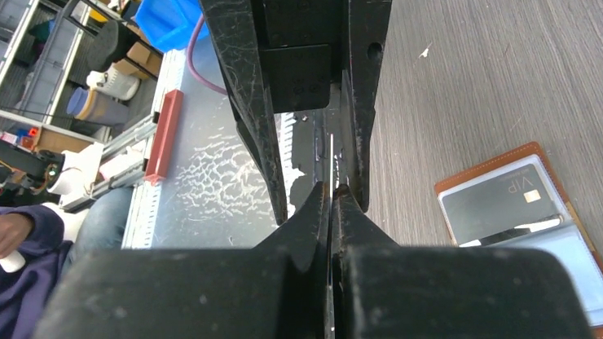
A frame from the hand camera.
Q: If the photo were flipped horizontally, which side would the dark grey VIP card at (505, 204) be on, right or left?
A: Left
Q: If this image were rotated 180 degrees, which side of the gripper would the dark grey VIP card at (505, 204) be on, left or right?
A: Left
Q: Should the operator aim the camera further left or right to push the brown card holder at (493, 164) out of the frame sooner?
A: Left
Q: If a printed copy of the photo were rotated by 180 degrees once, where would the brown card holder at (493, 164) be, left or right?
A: Left
